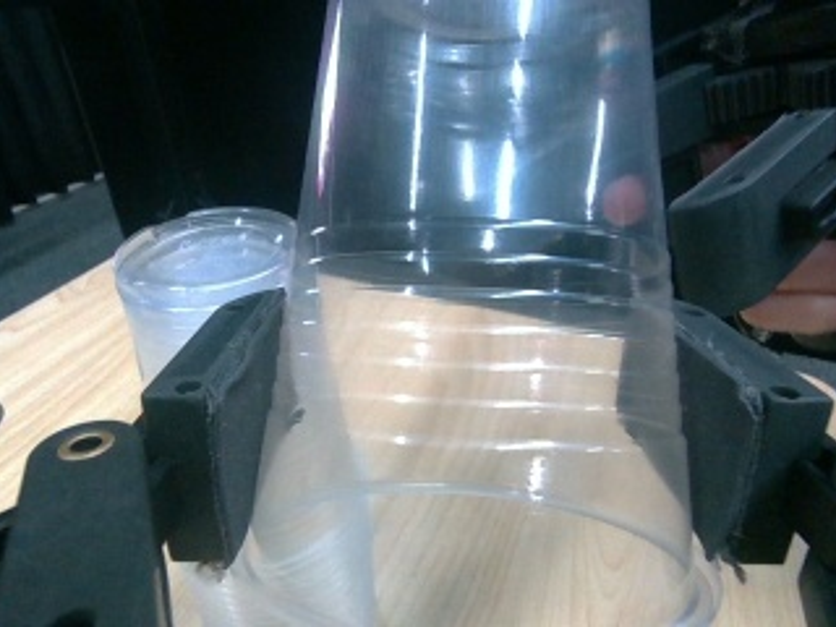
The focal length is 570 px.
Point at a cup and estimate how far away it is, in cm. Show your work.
Location: (207, 257)
Endpoints: (128, 317), (278, 213)
Apparent span = sqrt((278 - 128)^2 + (317 - 213)^2) = 183 px
Physical span: about 5.0 cm
Distance from the camera = focal length * physical span / apparent span = 570 * 5.0 / 183 = 15.6 cm
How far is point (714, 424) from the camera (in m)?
0.075
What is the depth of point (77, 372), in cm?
39.7
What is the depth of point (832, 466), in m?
0.069
